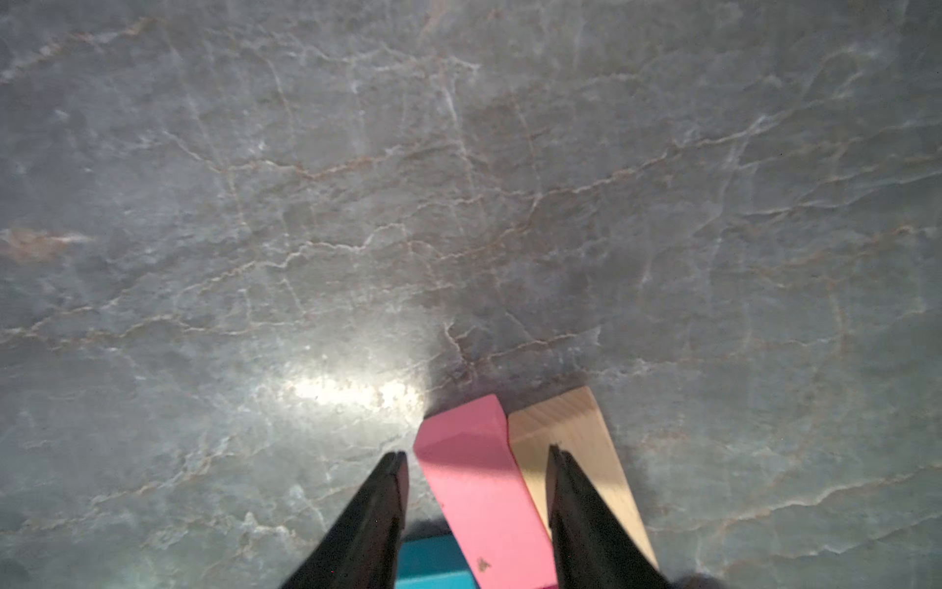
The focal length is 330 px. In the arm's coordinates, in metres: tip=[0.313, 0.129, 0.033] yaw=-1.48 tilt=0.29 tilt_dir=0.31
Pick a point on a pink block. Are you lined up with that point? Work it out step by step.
Pink block: pixel (474, 489)
Where the gripper would land: (474, 469)
Offset right in the image ≈ -0.001 m
Offset up in the image ≈ -0.006 m
Image right, in the arm's axes = (cos(yaw), sin(yaw)) = (cos(-1.48), sin(-1.48)) = (0.091, -0.996)
Image up, in the arm's axes = (-sin(yaw), cos(yaw)) = (0.996, 0.091)
Move = offset right × image right + offset up × image up = -0.001 × (0.091, -0.996) + (-0.006) × (0.996, 0.091) = (-0.006, 0.000) m
Target = tip + move = (0.313, 0.129) + (-0.006, 0.000) = (0.307, 0.129) m
Distance to move = √((-0.006)² + 0.000²) = 0.006 m
Lined up (within 0.02 m)? 0.006 < 0.02, so yes
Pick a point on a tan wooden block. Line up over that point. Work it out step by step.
Tan wooden block: pixel (566, 424)
Where the gripper would land: (474, 469)
Offset right in the image ≈ 0.027 m
Offset up in the image ≈ 0.012 m
Image right, in the arm's axes = (cos(yaw), sin(yaw)) = (cos(-1.48), sin(-1.48)) = (0.091, -0.996)
Image up, in the arm's axes = (-sin(yaw), cos(yaw)) = (0.996, 0.091)
Move = offset right × image right + offset up × image up = 0.027 × (0.091, -0.996) + 0.012 × (0.996, 0.091) = (0.014, -0.026) m
Target = tip + move = (0.313, 0.129) + (0.014, -0.026) = (0.327, 0.103) m
Distance to move = √(0.014² + (-0.026)²) = 0.030 m
Lined up before moving (within 0.02 m)? 0.030 ≥ 0.02, so no
